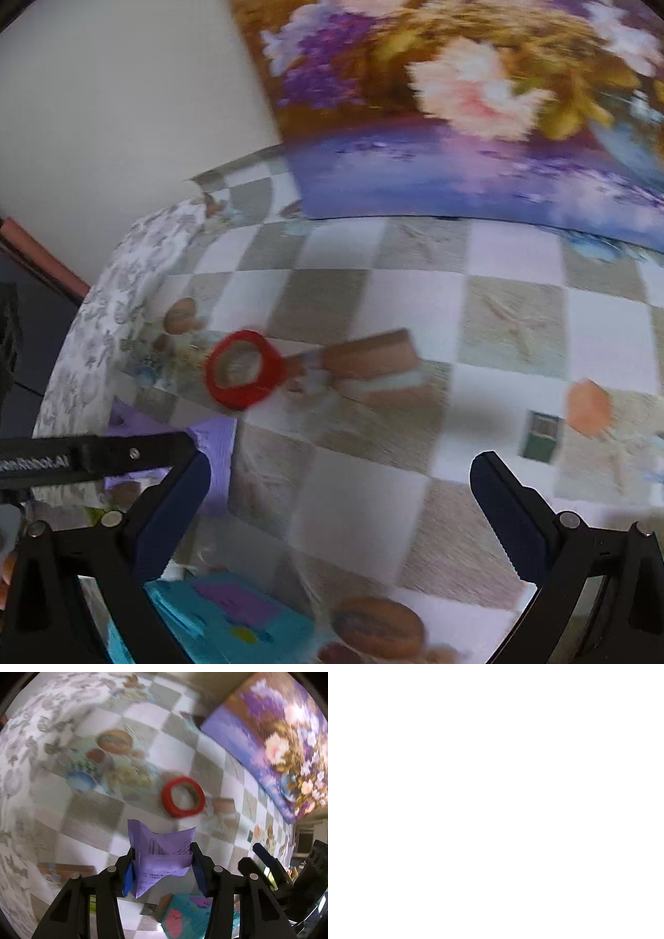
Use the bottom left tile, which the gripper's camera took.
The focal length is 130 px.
nearer of the point at column 213, row 855 and the crumpled purple packet at column 162, row 856 ... the crumpled purple packet at column 162, row 856
the teal soft pack at column 190, row 916 camera distance ... 10.4 centimeters
the point at column 183, row 911 distance from viewpoint ... 11.8 centimeters
closer: the point at column 176, row 799 or the point at column 98, row 847 ... the point at column 98, row 847
